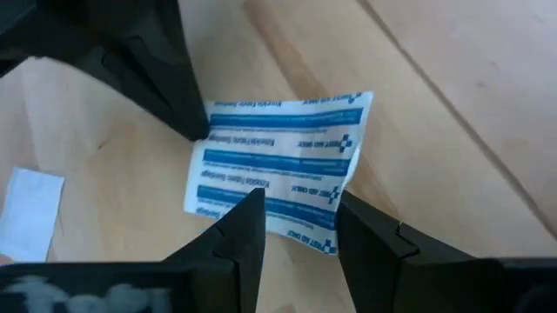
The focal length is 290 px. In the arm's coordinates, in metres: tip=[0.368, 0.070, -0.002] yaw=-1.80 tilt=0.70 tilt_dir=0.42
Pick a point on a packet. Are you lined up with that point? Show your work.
Packet: pixel (278, 169)
Spot straight below the gripper: (308, 204)
Offset right in the picture ≈ -0.014 m
Offset up in the picture ≈ 0.014 m
Picture right, in the arm's axes = (cos(yaw), sin(yaw)) = (cos(-1.80), sin(-1.80)) = (-0.227, -0.974)
Picture up, in the arm's axes = (-sin(yaw), cos(yaw)) = (0.974, -0.227)
Move = offset right × picture right + offset up × picture up = -0.014 × (-0.227, -0.974) + 0.014 × (0.974, -0.227) = (0.017, 0.010) m
Goal = tip + move = (0.368, 0.070) + (0.017, 0.010) = (0.385, 0.080) m
Length of the move = √(0.017² + 0.010²) = 0.01972 m
Lined up (within 0.02 m)? 0.01972 < 0.02, so yes
